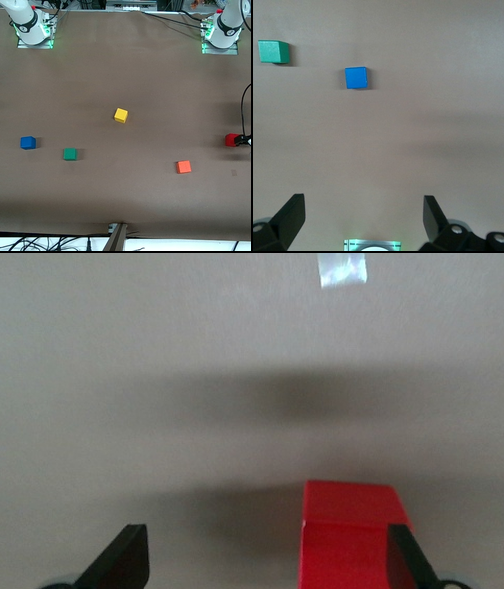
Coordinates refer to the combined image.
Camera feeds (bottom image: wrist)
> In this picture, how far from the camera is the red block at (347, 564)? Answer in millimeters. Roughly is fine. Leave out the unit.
175
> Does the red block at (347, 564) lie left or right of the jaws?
right
